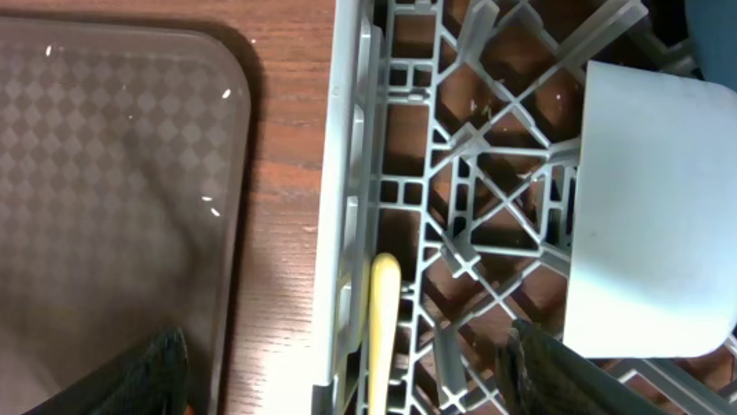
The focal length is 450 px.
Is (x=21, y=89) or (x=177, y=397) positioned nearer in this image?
(x=177, y=397)

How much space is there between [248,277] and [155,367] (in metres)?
0.214

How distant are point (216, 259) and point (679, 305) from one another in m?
0.242

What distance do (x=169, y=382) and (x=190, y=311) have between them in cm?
22.3

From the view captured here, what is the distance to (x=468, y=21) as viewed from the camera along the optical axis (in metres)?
0.194

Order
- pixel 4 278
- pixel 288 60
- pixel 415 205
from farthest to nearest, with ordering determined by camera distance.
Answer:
pixel 4 278 → pixel 288 60 → pixel 415 205

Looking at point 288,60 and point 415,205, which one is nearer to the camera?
point 415,205

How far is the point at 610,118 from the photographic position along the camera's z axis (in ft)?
0.473

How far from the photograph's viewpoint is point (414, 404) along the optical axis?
10.37 inches

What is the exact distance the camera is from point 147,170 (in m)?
0.291

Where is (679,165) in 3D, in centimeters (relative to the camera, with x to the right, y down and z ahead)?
(9.3, -1.3, 14.0)

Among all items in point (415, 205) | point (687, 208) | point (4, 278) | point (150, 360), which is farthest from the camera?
point (4, 278)

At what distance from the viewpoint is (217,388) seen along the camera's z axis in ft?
0.961

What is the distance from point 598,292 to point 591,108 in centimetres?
5.8

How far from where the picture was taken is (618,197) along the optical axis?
0.141 metres

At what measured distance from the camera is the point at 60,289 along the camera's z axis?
0.302 meters

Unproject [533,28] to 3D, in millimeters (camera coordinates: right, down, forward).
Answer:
(90, -98, 249)

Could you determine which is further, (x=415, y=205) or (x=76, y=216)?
(x=76, y=216)

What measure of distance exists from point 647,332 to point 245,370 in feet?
0.762

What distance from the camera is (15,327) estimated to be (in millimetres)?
307

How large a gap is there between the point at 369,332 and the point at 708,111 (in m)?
0.182

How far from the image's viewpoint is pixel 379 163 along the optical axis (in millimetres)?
257

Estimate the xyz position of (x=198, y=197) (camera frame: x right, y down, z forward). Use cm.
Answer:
(-11.2, -0.7, 28.8)
